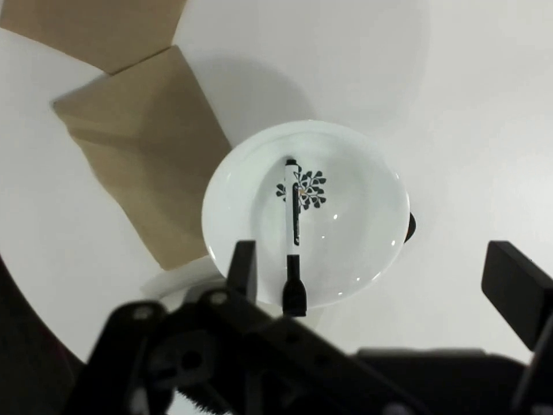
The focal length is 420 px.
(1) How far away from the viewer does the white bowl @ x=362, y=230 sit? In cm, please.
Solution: 33.8 centimeters
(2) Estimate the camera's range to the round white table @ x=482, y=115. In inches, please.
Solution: 12.9 inches
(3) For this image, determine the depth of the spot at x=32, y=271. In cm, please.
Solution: 37.5 centimeters
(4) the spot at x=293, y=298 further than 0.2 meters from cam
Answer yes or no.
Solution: Yes
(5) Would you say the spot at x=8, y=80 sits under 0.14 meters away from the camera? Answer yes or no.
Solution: No
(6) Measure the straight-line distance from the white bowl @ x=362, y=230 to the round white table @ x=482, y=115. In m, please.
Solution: 0.130 meters
